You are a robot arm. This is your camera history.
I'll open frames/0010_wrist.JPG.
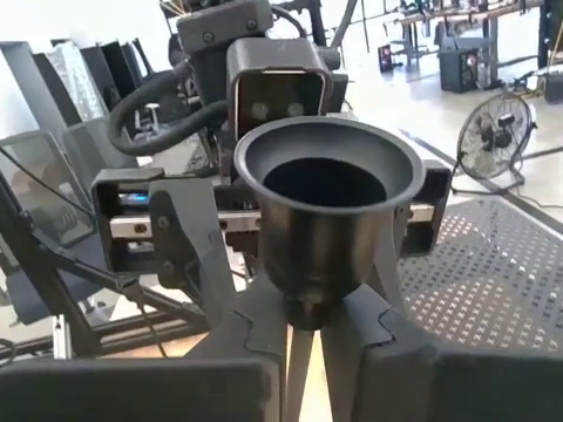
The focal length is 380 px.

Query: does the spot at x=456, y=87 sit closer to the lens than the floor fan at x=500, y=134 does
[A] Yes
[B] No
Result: B
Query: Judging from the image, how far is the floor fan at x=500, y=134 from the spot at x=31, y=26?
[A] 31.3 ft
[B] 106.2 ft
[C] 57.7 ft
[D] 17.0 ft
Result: D
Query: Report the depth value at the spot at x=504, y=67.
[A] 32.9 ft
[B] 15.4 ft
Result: B
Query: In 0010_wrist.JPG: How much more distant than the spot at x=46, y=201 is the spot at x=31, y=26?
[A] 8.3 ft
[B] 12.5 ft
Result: A
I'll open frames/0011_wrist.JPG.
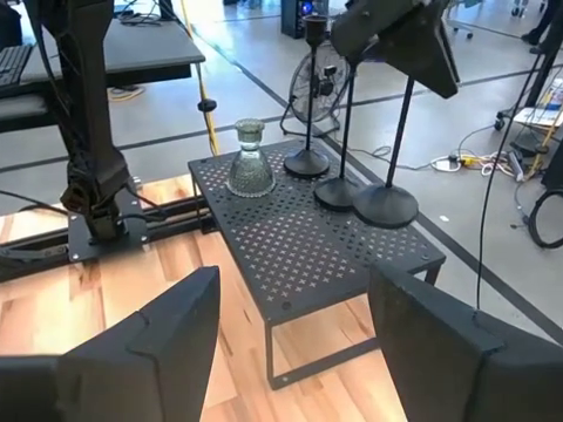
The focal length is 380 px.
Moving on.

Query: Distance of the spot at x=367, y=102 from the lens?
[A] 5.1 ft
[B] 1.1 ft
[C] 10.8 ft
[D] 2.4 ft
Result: C
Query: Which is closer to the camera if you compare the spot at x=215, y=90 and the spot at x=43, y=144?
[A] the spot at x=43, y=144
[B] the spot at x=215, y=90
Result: A
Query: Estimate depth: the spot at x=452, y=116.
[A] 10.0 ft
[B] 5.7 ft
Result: A
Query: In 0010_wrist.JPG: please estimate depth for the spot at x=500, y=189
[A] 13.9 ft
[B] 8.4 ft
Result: B
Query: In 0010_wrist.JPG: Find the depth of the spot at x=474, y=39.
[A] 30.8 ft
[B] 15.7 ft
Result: B
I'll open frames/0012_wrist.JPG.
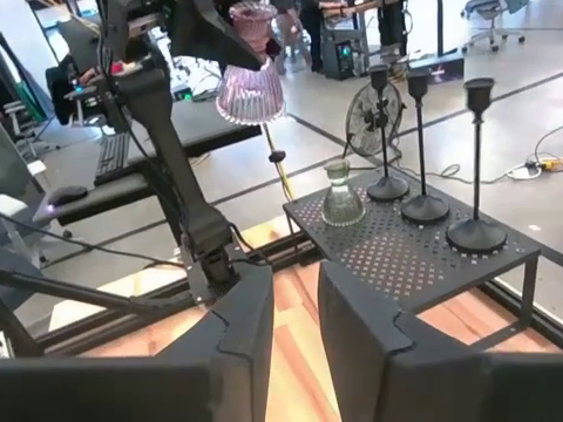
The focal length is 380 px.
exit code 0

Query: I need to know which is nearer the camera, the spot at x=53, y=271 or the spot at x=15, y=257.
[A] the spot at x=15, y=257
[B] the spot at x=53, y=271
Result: A
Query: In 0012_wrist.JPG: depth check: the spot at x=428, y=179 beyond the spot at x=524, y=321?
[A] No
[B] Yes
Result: B
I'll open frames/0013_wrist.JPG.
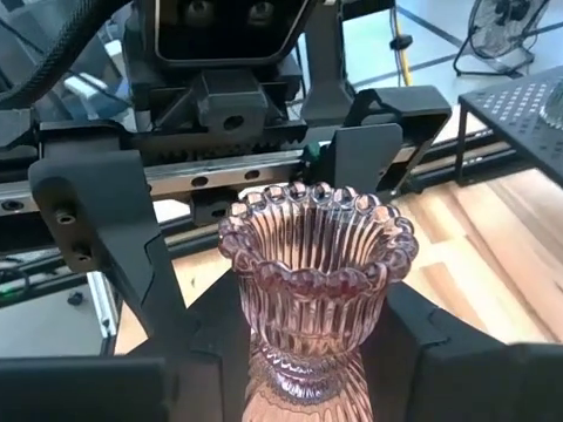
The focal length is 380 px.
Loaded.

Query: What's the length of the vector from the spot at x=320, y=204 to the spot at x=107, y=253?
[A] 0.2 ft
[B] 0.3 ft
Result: A
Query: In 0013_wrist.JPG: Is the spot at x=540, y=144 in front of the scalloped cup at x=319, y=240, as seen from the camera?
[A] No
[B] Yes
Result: A
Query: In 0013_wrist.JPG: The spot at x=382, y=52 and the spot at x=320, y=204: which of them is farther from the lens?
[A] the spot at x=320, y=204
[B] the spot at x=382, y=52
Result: B
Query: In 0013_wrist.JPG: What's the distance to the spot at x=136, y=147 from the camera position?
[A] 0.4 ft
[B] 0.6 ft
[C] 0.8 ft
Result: A
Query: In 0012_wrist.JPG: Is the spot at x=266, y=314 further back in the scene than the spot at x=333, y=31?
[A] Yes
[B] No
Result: B
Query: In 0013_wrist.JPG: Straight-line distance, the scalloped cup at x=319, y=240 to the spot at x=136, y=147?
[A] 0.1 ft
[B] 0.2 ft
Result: B
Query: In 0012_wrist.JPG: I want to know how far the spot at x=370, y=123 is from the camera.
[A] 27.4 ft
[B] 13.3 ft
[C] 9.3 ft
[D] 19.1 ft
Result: C
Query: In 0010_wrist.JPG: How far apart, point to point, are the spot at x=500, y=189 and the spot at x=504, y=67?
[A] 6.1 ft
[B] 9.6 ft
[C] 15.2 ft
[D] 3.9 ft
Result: B
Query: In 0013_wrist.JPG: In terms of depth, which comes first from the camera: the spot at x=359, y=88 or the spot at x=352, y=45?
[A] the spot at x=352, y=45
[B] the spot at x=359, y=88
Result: B
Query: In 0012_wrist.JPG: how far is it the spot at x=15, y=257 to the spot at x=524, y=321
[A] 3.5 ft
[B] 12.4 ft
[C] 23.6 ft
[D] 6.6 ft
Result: D
